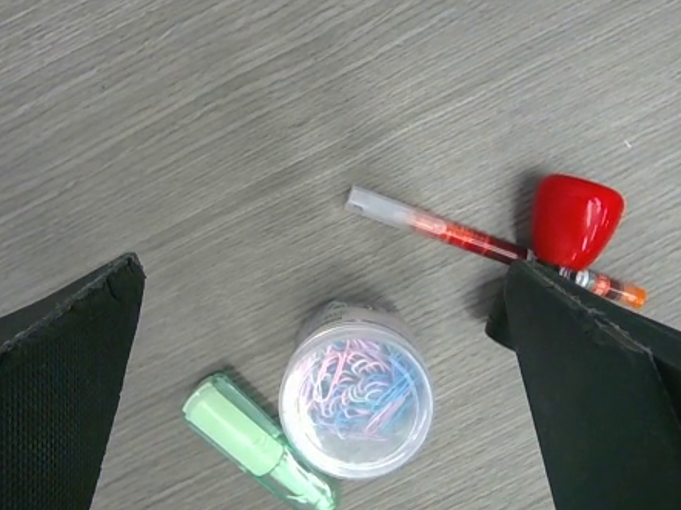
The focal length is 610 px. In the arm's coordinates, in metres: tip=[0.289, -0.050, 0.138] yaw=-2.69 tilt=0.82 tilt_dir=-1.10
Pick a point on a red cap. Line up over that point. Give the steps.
Red cap: pixel (577, 211)
Spot straight below the gripper: (338, 216)
Error right in the picture ~ 0.098 m
Error up in the picture ~ 0.005 m
Picture right, in the arm's axes = (cos(yaw), sin(yaw)) = (cos(-2.69), sin(-2.69)) = (-0.900, -0.436)
Picture up, in the arm's axes = (-sin(yaw), cos(yaw)) = (0.436, -0.900)
Move = error right * picture right + error up * picture up = 0.098 * (-0.900, -0.436) + 0.005 * (0.436, -0.900) = (-0.086, -0.047) m
Goal = tip + move = (0.289, -0.050) + (-0.086, -0.047) = (0.203, -0.097) m
Distance to move = sqrt((-0.086)**2 + (-0.047)**2) = 0.098 m
Lined up before the move (within 0.02 m)? 0.098 >= 0.02, so no
